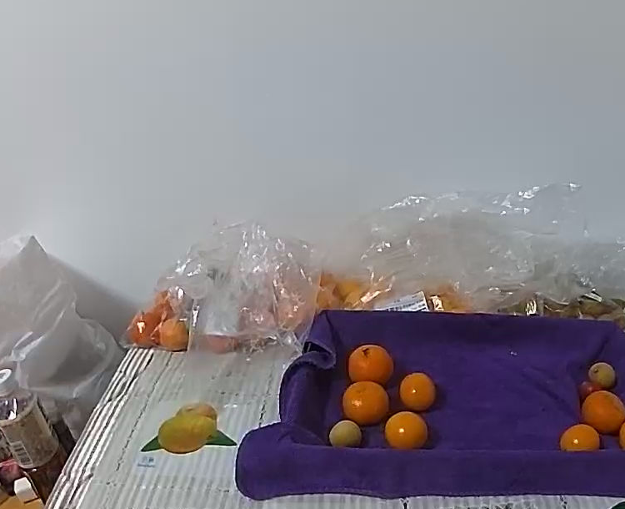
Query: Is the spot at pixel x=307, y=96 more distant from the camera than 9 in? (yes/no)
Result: yes
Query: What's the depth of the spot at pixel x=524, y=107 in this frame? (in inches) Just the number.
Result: 21.7
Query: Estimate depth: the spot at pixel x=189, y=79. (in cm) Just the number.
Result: 58.9
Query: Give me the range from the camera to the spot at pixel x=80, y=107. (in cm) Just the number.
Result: 61.3
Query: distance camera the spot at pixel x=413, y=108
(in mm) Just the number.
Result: 571
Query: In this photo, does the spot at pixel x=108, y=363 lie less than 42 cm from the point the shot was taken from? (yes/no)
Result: no
